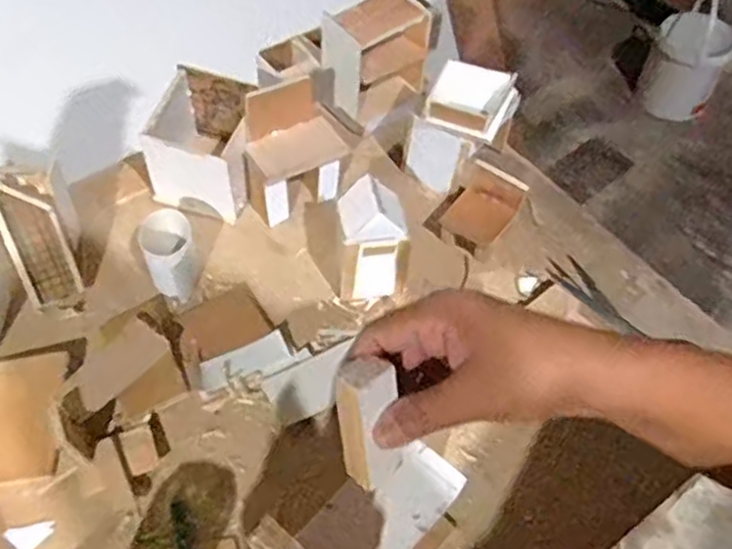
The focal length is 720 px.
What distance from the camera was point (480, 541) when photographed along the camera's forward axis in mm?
485

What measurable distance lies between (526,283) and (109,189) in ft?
1.264

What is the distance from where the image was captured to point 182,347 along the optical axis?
1.799 ft

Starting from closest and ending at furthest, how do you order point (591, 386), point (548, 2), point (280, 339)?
point (591, 386)
point (280, 339)
point (548, 2)

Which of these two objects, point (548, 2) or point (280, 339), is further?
point (548, 2)

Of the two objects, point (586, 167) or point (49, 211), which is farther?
point (586, 167)

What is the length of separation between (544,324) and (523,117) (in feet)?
5.265

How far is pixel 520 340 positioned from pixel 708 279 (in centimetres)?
143.9

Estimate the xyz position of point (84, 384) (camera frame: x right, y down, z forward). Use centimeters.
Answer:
(-20.3, 7.9, 50.4)

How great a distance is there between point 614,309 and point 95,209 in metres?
0.453

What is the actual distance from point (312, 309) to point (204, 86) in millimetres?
224

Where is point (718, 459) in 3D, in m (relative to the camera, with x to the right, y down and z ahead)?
(0.171, 0.090, 0.357)

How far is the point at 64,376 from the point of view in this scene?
525 mm

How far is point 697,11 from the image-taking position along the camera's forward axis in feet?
5.946

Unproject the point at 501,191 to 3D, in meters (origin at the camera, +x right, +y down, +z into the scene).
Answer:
(0.114, -0.070, 0.616)

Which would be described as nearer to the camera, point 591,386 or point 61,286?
point 591,386

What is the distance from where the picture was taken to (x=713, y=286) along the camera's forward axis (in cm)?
160.7

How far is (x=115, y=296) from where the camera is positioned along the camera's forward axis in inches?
23.05

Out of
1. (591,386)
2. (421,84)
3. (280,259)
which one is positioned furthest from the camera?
(421,84)

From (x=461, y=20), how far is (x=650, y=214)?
0.620 metres

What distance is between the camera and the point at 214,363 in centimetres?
54.4

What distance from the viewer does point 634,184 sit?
1686 mm

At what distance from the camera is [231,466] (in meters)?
0.503
